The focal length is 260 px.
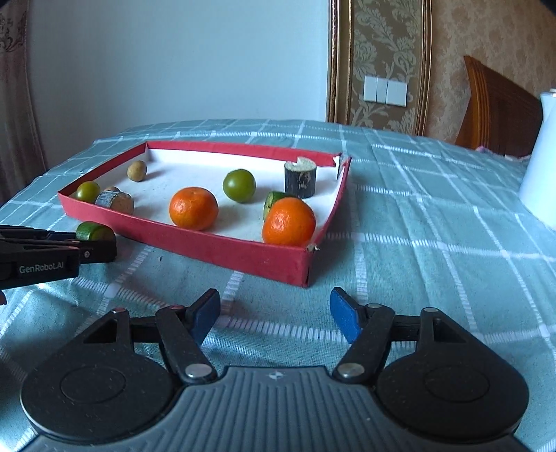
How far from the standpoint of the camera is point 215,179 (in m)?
0.318

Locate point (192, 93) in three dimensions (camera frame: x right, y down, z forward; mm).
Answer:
(-292, -489, 791)

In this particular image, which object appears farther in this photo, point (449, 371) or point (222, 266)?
point (222, 266)

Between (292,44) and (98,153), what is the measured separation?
27.50 inches

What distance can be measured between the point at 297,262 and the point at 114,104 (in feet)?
3.295

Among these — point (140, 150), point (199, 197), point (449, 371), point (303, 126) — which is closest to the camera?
point (449, 371)

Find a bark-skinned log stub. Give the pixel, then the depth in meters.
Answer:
[300,179], 0.264 meters

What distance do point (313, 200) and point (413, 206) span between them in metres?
0.119

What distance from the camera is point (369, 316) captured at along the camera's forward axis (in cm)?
8.8

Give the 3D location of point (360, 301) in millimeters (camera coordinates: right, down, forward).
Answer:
(58, 47, 166)

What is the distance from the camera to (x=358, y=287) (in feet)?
0.580

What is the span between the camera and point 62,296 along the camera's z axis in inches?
6.17

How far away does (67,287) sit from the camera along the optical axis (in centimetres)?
16.5

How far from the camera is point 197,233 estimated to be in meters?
0.174

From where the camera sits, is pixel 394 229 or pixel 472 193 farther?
pixel 472 193

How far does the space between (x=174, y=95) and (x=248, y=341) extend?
916 millimetres

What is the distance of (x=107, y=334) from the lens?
70mm

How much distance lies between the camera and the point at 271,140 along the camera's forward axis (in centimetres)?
47.3
